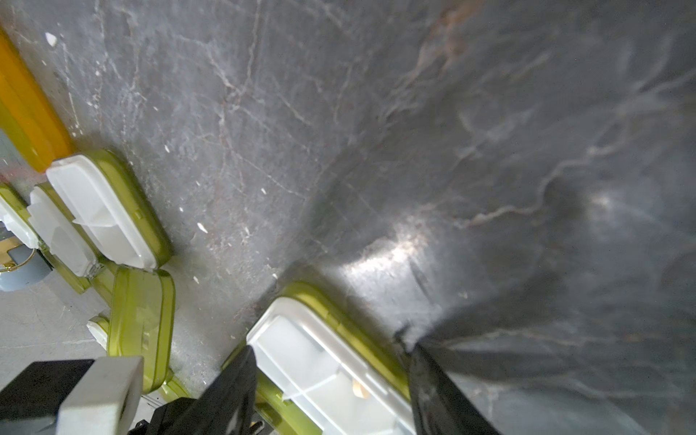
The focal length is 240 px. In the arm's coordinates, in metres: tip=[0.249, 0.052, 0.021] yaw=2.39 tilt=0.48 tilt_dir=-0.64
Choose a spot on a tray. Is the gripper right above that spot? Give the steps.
Tray: pixel (313, 361)
Spot straight below the gripper: (339, 353)
Offset right in the picture: about -0.013 m
Offset up in the picture: about -0.017 m
Picture right, in the arm's axes = (cos(yaw), sin(yaw)) = (cos(2.39), sin(2.39)) = (-0.731, 0.683)
Picture up, in the arm's axes = (-sin(yaw), cos(yaw)) = (-0.683, -0.731)
Move = offset right * picture right + offset up * picture up = -0.013 * (-0.731, 0.683) + (-0.017) * (-0.683, -0.731) = (0.021, 0.004) m
Target = tip + move = (0.249, 0.052) + (0.021, 0.004) = (0.270, 0.056) m
Length of the move = sqrt(0.021^2 + 0.004^2) = 0.021 m
Lined up (within 0.02 m)? 0.021 >= 0.02, so no
